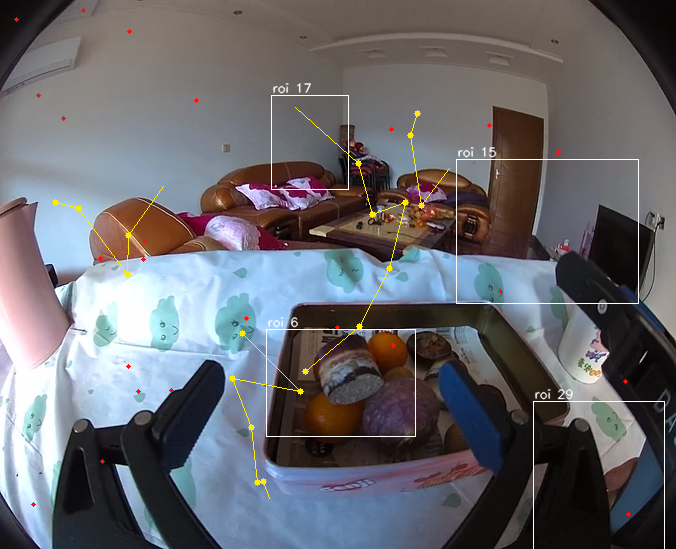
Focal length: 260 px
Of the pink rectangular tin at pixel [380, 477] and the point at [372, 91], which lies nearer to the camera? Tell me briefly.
The pink rectangular tin at pixel [380, 477] is closest.

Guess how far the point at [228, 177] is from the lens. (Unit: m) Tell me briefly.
Close to 2.4 metres.

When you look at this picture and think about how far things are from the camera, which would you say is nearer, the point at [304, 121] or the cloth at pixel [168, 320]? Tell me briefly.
It looks like the cloth at pixel [168, 320] is nearer.

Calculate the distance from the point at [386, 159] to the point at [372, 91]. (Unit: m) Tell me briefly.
About 1.3 metres apart.

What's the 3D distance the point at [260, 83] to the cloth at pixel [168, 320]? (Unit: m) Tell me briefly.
Straight line: 3.4 metres.

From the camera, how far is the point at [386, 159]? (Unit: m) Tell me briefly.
I'd say 4.0 metres.

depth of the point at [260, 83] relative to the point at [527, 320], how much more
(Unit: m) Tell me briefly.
My estimate is 2.1 metres.

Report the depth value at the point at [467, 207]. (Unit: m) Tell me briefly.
The point at [467, 207] sits about 2.8 metres away.

